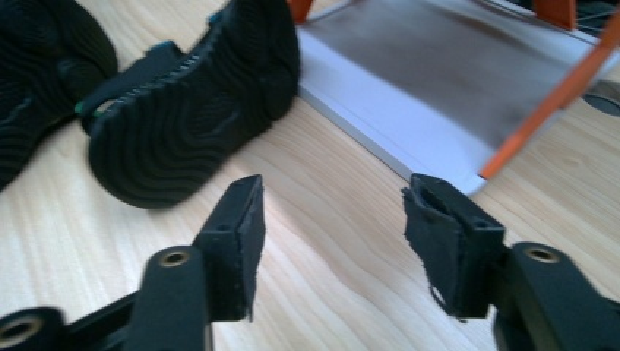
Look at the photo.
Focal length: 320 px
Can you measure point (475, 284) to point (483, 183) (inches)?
6.2 inches
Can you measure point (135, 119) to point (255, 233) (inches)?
5.3 inches
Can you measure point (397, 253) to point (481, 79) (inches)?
7.3 inches
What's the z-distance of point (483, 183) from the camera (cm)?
21.0 centimetres
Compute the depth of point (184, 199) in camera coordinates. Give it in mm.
219 millimetres
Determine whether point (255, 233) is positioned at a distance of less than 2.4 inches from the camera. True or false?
false
